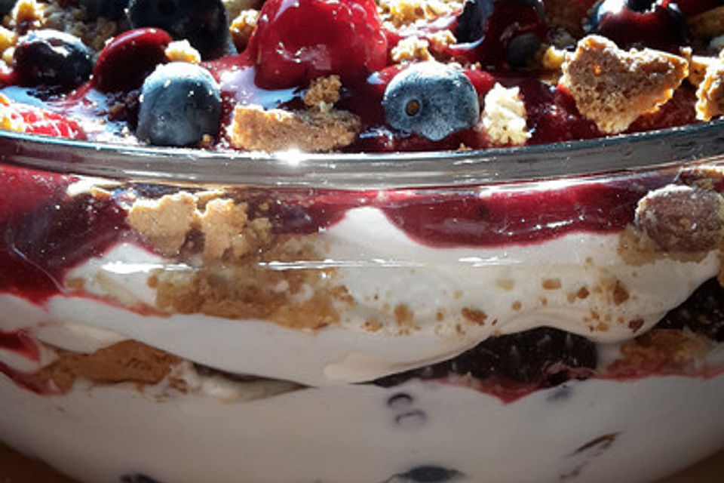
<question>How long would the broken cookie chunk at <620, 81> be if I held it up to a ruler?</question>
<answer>It's about 0.8 inches long.</answer>
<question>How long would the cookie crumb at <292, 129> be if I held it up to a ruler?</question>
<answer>It's about 0.8 inches long.</answer>
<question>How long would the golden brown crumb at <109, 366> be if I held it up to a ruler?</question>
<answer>It's about 0.9 inches long.</answer>
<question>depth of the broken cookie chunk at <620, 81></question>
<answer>It's roughly 10.5 inches from the lens.</answer>
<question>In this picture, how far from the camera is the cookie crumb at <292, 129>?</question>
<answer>It's 10.2 inches away.</answer>
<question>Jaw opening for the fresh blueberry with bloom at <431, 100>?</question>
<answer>I'd say 0.6 inches.</answer>
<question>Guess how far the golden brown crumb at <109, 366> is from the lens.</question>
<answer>Depth: 9.4 inches.</answer>
